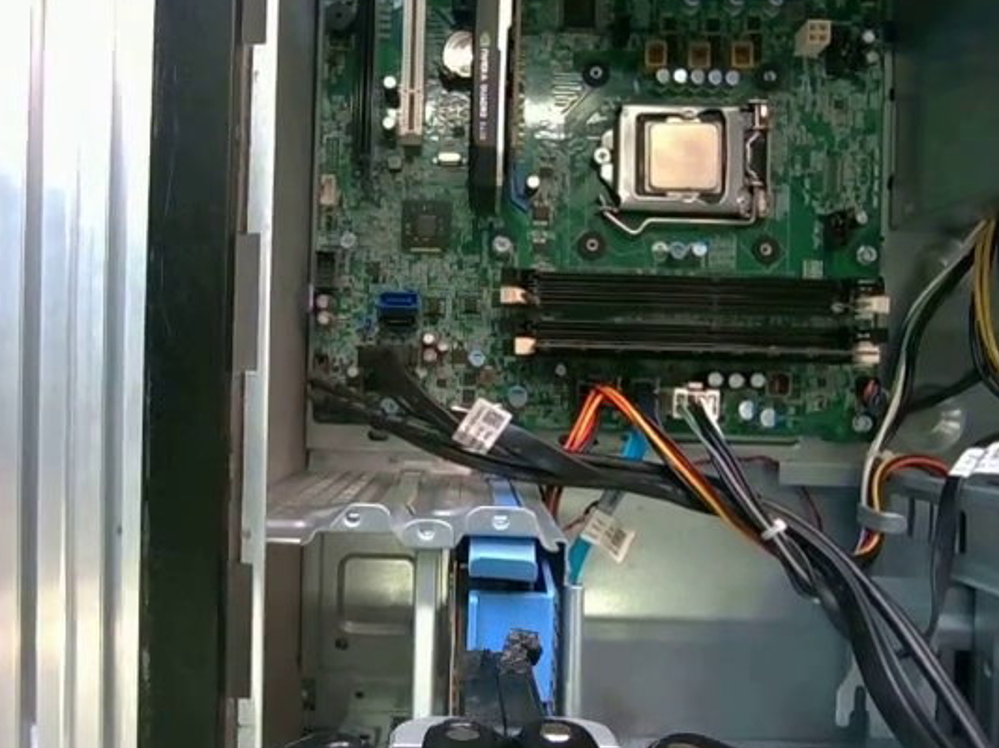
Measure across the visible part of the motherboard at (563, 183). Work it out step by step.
Actual size ≈ 24.5 cm
Edges: (316, 182), (884, 186)
Size in the image = √((884 − 316)² + (186 − 182)²) = 568 px
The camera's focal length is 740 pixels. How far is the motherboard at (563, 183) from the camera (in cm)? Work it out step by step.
Depth = focal length × actual size ÷ size in the image = 740 × 24.5 ÷ 568 = 31.9 cm
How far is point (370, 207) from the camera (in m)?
0.320
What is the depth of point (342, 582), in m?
0.333
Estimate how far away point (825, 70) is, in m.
0.317
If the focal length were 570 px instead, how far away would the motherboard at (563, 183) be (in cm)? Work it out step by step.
Depth = focal length × actual size ÷ size in the image = 570 × 24.5 ÷ 568 = 24.6 cm
